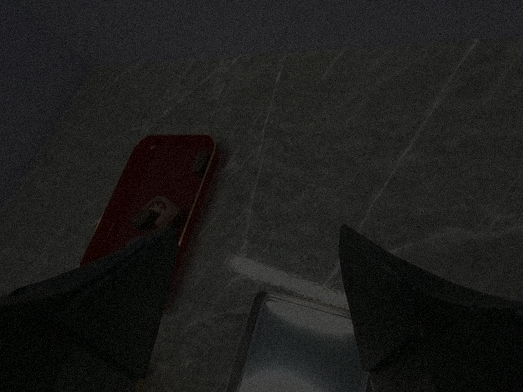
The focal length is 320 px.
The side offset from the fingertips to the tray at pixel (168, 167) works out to 145mm to the left.
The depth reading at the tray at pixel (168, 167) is 480mm.
